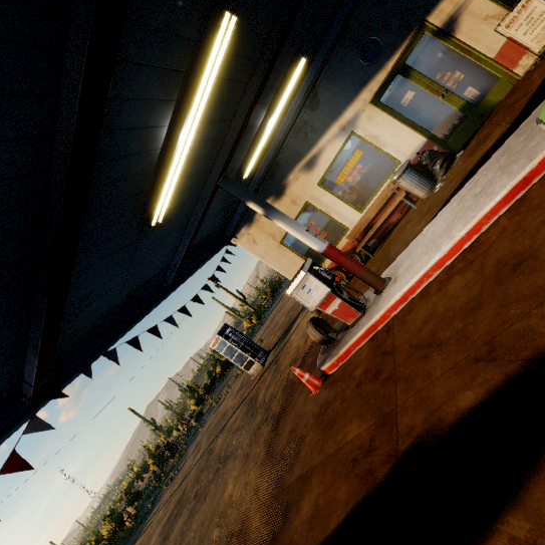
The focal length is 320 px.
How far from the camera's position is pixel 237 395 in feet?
56.6

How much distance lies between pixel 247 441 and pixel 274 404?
1426 millimetres

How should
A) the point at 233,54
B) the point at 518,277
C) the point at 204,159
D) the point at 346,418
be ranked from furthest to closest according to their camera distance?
the point at 204,159 > the point at 346,418 > the point at 233,54 > the point at 518,277

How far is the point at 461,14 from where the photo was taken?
7.08m

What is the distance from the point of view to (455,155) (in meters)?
8.28

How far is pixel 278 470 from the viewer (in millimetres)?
6281

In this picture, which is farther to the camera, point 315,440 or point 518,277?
point 315,440

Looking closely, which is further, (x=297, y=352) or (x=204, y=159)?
(x=297, y=352)

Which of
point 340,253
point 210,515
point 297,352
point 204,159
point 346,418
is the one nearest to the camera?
point 346,418

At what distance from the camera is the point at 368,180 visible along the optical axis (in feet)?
30.1

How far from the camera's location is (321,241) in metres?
6.40

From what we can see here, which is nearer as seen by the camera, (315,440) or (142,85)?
(142,85)

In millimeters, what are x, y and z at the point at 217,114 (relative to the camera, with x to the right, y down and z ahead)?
(-888, -2511, 4991)

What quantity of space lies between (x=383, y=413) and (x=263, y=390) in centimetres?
820

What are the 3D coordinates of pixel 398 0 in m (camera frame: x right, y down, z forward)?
(2.85, -6.17, 7.24)

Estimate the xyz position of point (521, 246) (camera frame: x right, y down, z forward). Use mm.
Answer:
(2866, -308, 3867)

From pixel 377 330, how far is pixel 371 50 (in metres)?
6.72

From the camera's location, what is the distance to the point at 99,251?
4.28 metres

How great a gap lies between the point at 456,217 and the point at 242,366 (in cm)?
1261

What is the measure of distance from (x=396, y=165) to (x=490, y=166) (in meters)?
3.57

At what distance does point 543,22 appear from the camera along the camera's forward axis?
6.51 m

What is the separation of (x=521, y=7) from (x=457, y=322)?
22.7ft

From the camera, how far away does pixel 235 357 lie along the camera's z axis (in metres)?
15.7
